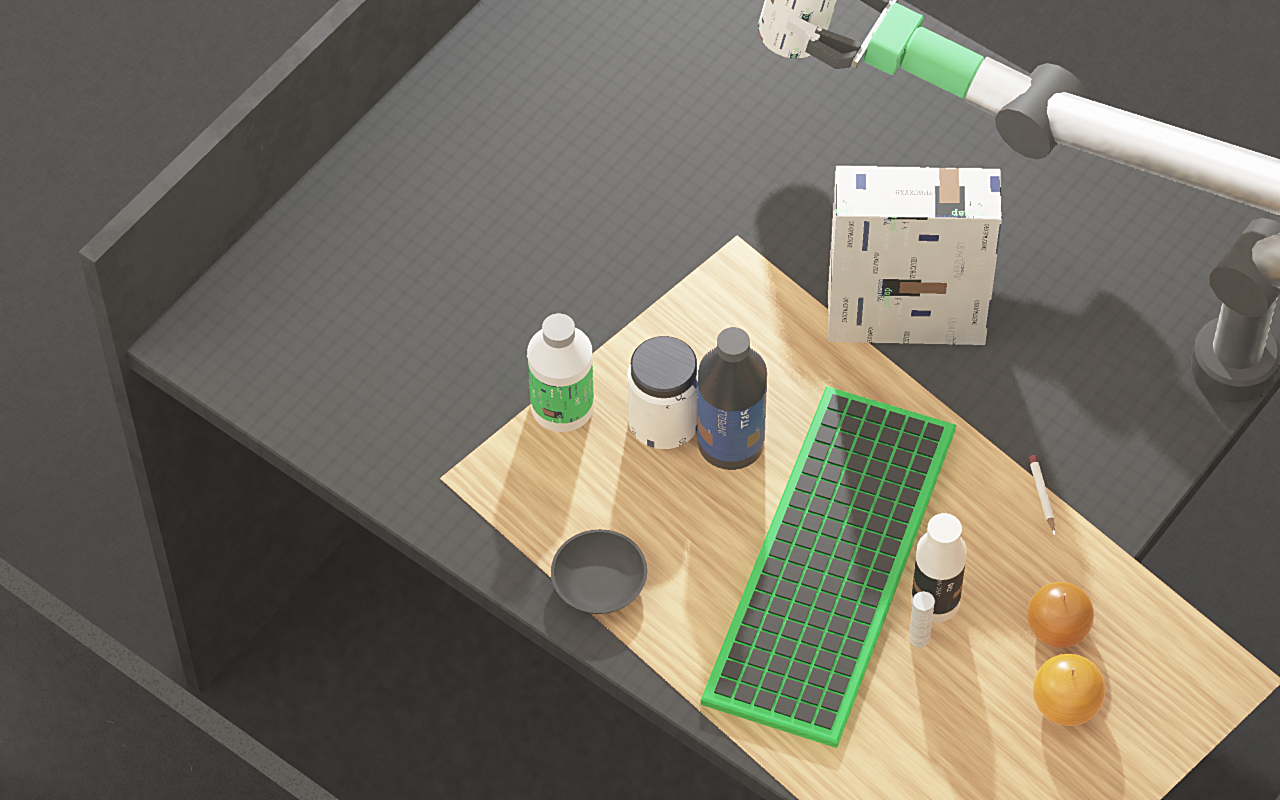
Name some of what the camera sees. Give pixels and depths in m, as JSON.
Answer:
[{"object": "bottle", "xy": [732, 402], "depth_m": 3.195}, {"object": "bowl", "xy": [599, 571], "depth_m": 3.231}]

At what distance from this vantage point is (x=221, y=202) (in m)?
3.375

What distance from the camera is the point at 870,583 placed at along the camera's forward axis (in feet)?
10.520

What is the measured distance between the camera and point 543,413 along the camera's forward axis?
10.828 feet

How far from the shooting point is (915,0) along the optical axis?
4479 mm

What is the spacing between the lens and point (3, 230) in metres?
4.297

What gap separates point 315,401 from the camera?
10.963ft

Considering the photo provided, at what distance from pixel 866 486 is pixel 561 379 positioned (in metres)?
0.302

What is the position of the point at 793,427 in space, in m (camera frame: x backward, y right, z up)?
(-3.319, 0.146, -0.026)

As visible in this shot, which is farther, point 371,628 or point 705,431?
point 371,628

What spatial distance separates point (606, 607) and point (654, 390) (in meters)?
0.205

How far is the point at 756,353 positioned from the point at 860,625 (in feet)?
0.874

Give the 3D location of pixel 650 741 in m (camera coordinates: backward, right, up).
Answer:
(-3.909, 0.012, -0.382)

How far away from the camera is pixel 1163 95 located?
172.95 inches

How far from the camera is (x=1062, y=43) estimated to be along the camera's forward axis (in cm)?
443.9

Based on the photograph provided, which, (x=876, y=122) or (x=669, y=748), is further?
(x=669, y=748)

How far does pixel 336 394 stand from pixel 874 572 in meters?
0.548

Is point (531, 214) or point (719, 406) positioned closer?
point (719, 406)
